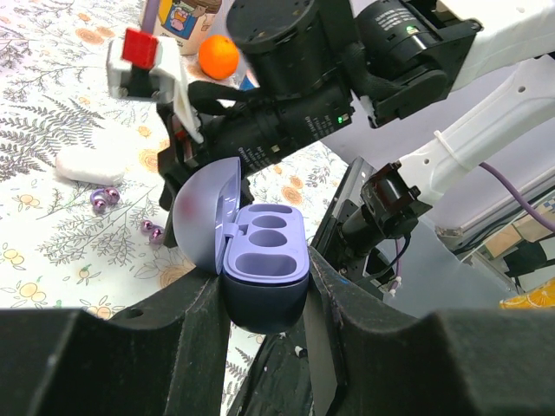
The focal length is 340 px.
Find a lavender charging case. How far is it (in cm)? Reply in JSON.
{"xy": [253, 244], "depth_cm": 11.7}
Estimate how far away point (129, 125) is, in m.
0.455
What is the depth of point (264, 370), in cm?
34.5
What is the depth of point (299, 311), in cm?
11.3
